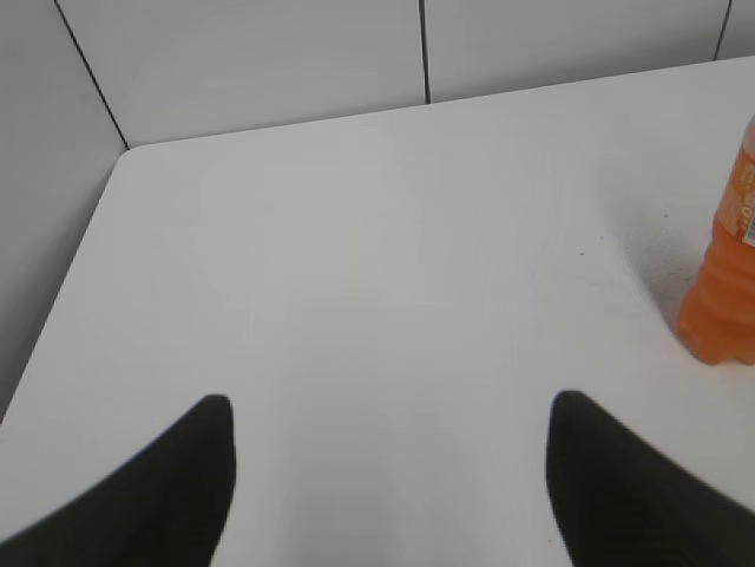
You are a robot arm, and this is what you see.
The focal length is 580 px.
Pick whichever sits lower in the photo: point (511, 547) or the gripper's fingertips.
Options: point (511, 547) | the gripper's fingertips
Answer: point (511, 547)
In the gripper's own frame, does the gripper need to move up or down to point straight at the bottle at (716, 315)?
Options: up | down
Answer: down
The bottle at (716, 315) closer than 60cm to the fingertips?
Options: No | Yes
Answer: Yes
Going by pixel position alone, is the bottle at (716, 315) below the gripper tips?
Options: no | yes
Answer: no
